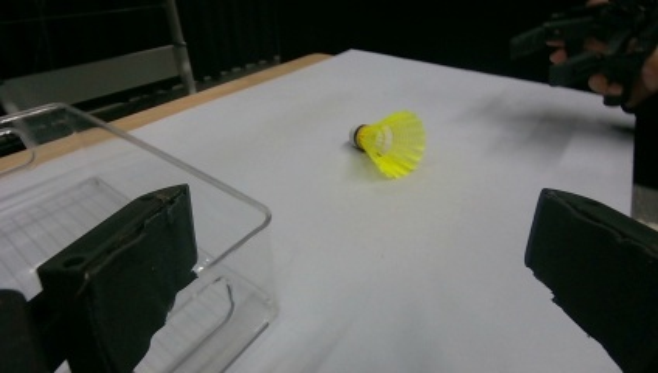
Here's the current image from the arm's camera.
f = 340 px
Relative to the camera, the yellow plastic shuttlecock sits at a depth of 13.6 inches.
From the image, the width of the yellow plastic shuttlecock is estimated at 2.3 inches.
